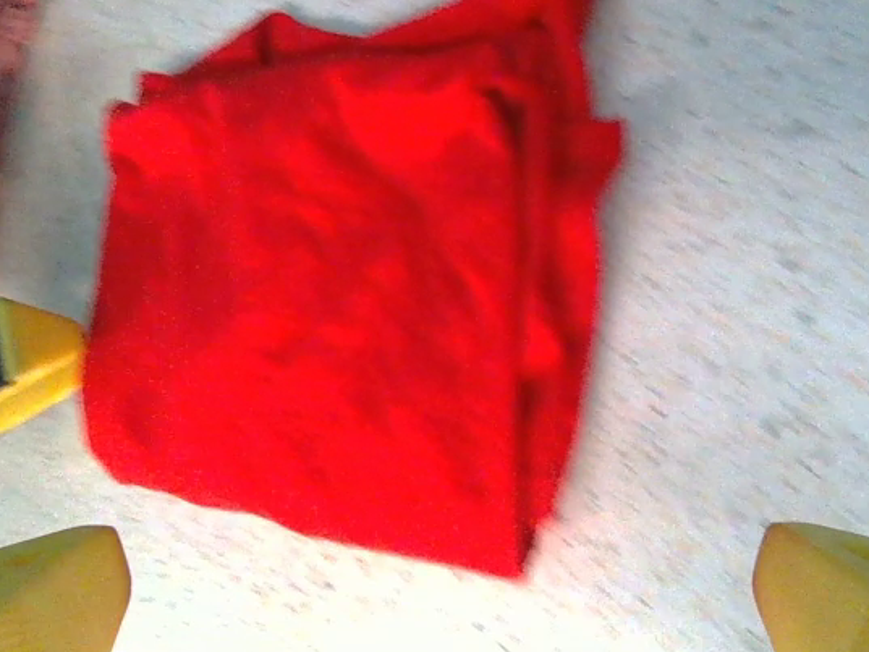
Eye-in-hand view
Question: Where does the red t-shirt located at (x=348, y=300) sit laterally compared with the fingertips? Say it as you would aloud.
Answer: left by thirty-two millimetres

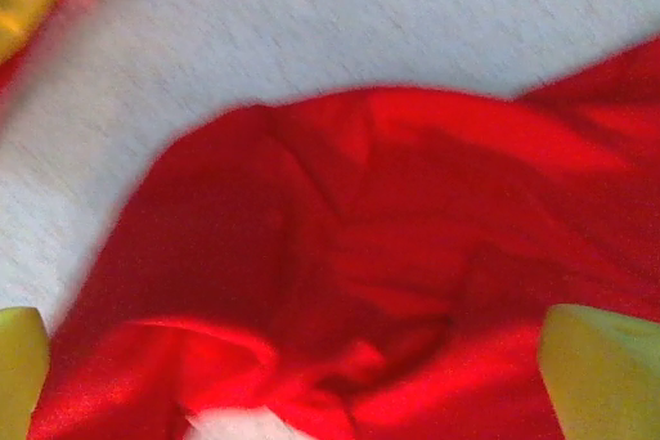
Question: Where does the red-orange shirt located at (x=14, y=70) sit laterally compared with the fingertips? Say it as you would aloud.
Answer: left by two hundred two millimetres

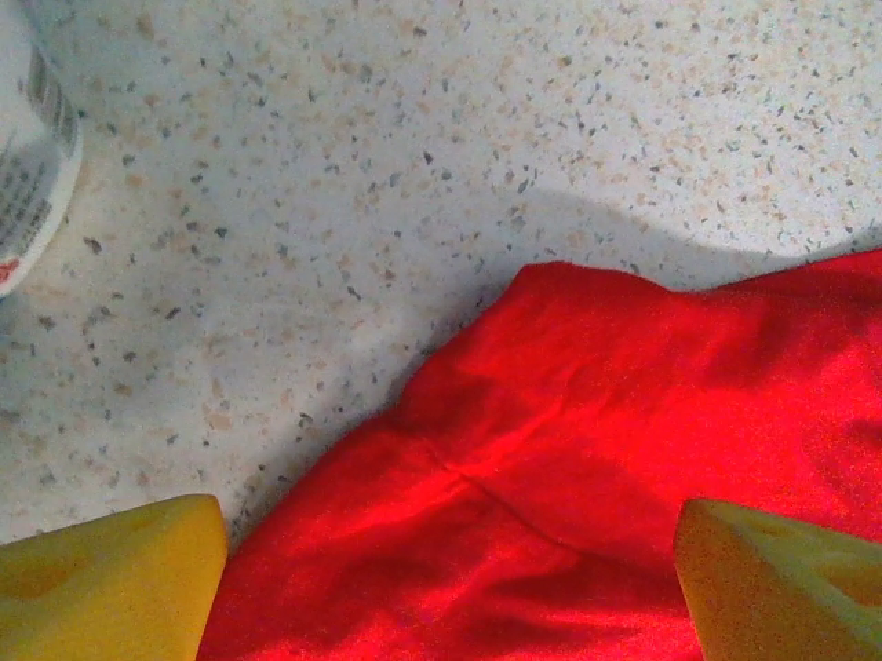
Question: Where does the white labelled container located at (x=28, y=165) sit laterally compared with the fingertips? Say it as you would aloud.
Answer: left by eighty-two millimetres

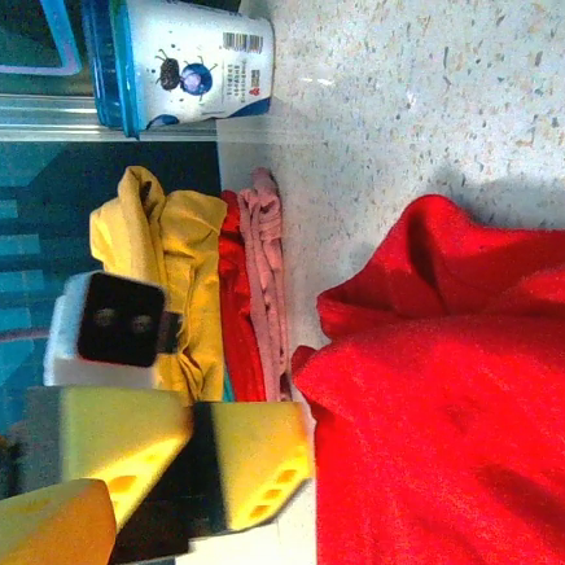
Question: Where does the mustard-yellow shirt located at (x=171, y=259) sit laterally compared with the fingertips? Say it as you would aloud.
Answer: left by one hundred eleven millimetres

